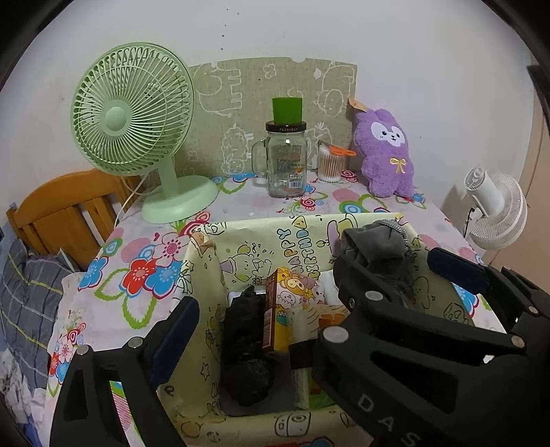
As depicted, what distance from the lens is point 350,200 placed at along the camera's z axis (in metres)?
0.388

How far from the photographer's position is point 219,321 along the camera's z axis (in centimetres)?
17.4

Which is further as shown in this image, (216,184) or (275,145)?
(216,184)

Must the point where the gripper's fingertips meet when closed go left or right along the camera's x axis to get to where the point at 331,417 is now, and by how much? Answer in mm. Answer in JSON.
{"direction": "right", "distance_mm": 24}

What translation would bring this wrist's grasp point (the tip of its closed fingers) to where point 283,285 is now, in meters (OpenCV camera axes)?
(0.005, 0.002, 0.038)

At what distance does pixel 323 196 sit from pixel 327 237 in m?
0.232

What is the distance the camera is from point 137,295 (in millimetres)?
230

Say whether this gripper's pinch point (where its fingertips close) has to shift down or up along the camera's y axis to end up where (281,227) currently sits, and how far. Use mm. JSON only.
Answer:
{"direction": "up", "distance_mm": 45}

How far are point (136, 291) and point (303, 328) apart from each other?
0.235 meters

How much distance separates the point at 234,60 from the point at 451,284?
1.689 feet

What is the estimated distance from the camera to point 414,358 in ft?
0.154

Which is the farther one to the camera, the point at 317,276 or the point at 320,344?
the point at 317,276

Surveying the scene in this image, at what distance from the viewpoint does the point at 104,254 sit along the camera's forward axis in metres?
0.290

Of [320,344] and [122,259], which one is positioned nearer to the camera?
[320,344]

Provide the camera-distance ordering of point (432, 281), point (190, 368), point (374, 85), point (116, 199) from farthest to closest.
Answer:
point (116, 199)
point (374, 85)
point (432, 281)
point (190, 368)

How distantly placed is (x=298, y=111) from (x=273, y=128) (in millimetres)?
53

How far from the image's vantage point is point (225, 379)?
13.4 centimetres

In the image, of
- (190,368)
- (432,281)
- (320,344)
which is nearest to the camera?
(320,344)

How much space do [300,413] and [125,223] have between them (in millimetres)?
448

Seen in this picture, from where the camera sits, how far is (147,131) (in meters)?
0.219

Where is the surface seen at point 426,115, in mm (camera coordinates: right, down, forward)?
(420, -354, 408)

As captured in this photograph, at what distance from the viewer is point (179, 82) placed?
0.650 feet

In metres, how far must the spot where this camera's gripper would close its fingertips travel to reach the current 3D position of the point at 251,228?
0.065

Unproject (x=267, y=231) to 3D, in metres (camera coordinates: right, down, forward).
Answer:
(-0.008, -0.007, 0.177)

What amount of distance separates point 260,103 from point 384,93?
0.310 meters

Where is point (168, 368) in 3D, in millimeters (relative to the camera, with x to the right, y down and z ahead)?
(-44, 52, 67)

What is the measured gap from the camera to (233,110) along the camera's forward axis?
1.323ft
